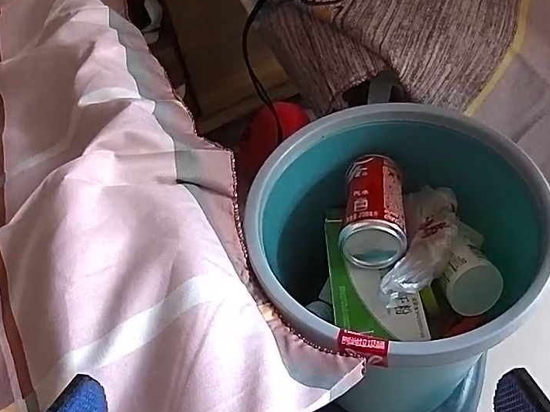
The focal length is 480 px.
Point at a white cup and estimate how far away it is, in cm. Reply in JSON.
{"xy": [475, 281], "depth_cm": 37.0}
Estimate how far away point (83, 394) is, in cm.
10.2
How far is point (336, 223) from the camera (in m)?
0.441
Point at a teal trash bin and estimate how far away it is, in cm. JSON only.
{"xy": [528, 239], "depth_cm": 34.4}
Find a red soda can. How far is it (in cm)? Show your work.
Location: (372, 209)
Edge pixels: (345, 208), (404, 215)
Size in the image = sqrt((404 - 345)^2 + (215 - 208)^2) = 59 px
True size: about 4.7 cm
Depth = focal length * true size / size in the image = 480 * 4.7 / 59 = 38.2 cm
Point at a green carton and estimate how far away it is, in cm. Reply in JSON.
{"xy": [353, 289], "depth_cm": 38.4}
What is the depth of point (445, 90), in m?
0.425
